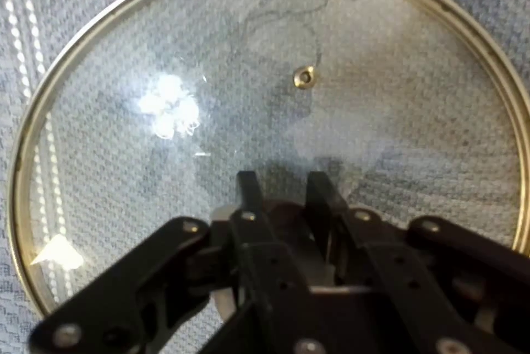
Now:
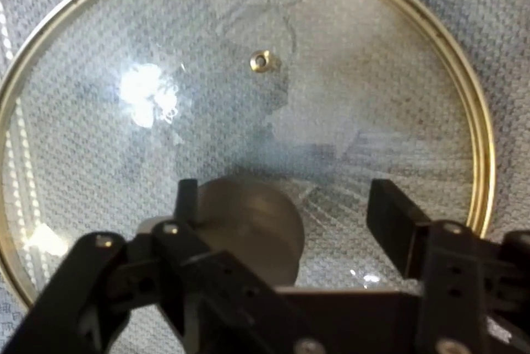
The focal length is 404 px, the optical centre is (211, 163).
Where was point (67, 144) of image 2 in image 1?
[97, 160]
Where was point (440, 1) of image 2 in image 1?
[490, 18]
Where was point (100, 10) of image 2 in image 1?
[136, 24]
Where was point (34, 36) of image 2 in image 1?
[68, 49]
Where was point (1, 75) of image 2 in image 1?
[33, 89]
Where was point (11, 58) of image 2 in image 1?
[43, 72]
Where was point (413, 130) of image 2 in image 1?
[457, 152]
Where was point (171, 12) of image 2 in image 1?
[209, 26]
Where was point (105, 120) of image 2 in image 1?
[137, 136]
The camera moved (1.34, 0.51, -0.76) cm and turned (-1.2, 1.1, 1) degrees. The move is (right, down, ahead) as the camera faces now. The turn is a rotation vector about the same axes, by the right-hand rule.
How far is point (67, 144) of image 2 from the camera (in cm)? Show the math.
In image 1: (97, 160)
Lens distortion: small
With the camera's turn undone = (97, 160) rotated by (1.2, -1.1, -1) degrees = (88, 154)
Parallax in x = 88 - 67 = 21 px
Pixels from centre = 88 - 211 = -123 px
Depth = (focal length * move right - pixels from centre * move ahead) / parallax = (404 * 1.34 - (-123) * (-0.76)) / 21 = (541.36 - 93.48) / 21 = 447.88 / 21 = 21.3 cm
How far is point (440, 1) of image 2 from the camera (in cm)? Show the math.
In image 1: (490, 18)
Lens distortion: small
With the camera's turn undone = (490, 18) rotated by (1.2, -1.1, -1) degrees = (478, 6)
Parallax in x = 478 - 440 = 38 px
Pixels from centre = 478 - 211 = 267 px
Depth = (focal length * move right - pixels from centre * move ahead) / parallax = (404 * 1.34 - 267 * (-0.76)) / 38 = (541.36 - (-202.92)) / 38 = 744.28 / 38 = 19.6 cm
